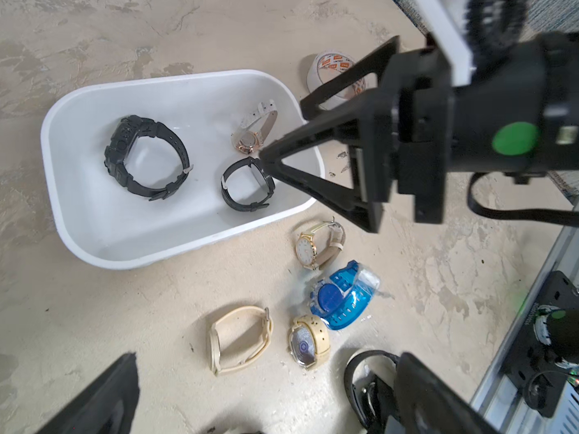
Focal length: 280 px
Operator: Trimming the picture from its right side, which would disappear sooner: the tape roll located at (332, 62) or the black-strapped watch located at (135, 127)?
Robot: the tape roll
Operator: Should the gripper head left in the camera's view if it wants to get sideways closer to the black-strapped watch?
Robot: yes
Operator: To come at the tape roll from its side facing away from the gripper, should you approach it from its left or right, in the camera's view?
Robot: right
Operator: Using a camera frame where z increases straight out from the lens, is the z value of the black-strapped watch smaller than that of the tape roll?
Robot: yes
